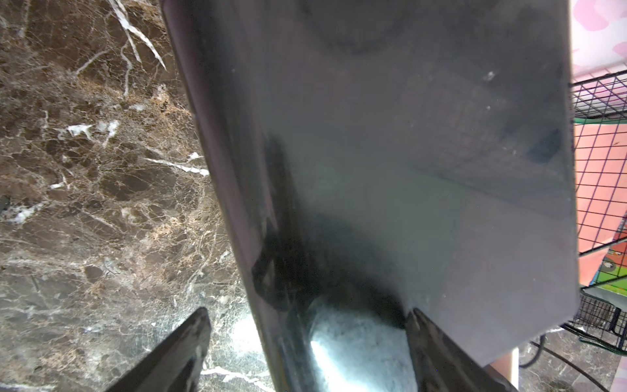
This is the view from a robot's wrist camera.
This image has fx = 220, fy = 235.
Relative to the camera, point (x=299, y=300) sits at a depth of 0.094 metres.
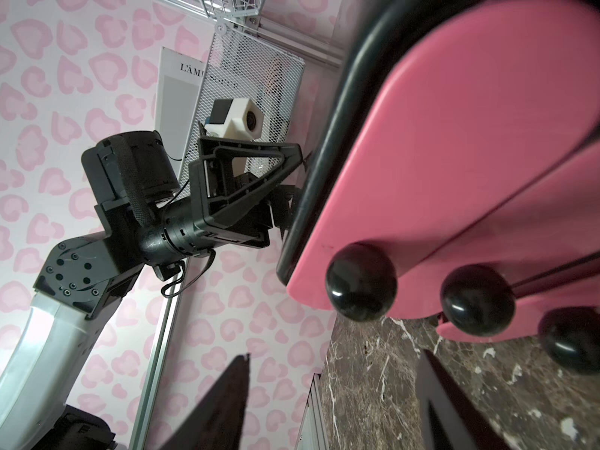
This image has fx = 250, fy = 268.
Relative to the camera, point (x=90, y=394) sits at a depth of 0.651 metres.
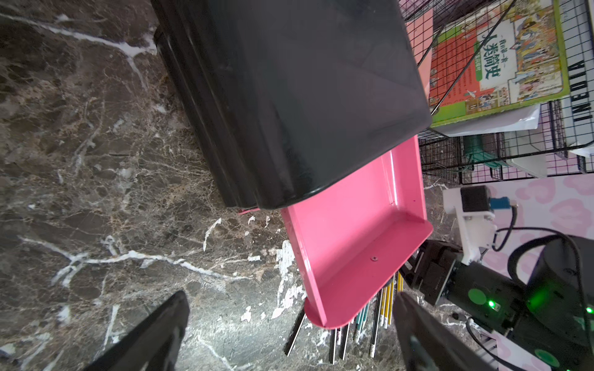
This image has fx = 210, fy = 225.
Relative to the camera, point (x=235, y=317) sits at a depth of 0.276 metres.
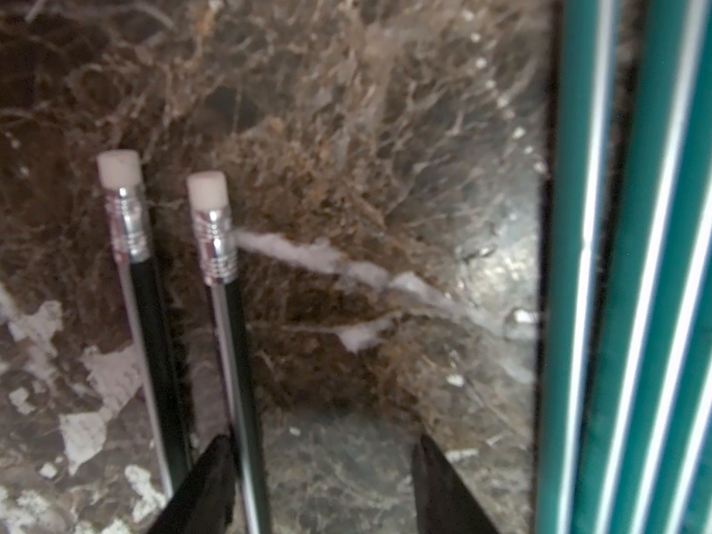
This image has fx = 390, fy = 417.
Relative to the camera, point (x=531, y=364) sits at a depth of 0.088 metres.
